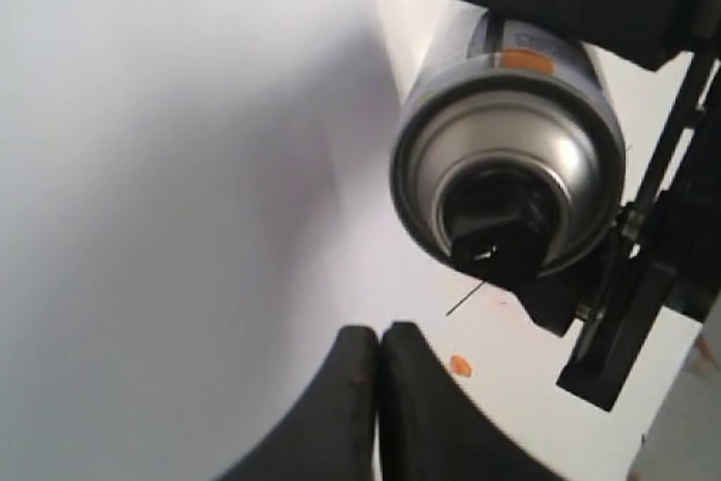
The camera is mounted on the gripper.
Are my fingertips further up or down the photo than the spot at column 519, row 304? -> down
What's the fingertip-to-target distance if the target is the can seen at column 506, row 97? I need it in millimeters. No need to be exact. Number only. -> 77
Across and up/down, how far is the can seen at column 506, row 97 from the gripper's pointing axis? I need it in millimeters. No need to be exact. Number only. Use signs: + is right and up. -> (29, 41)
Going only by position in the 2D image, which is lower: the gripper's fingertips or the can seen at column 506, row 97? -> the gripper's fingertips
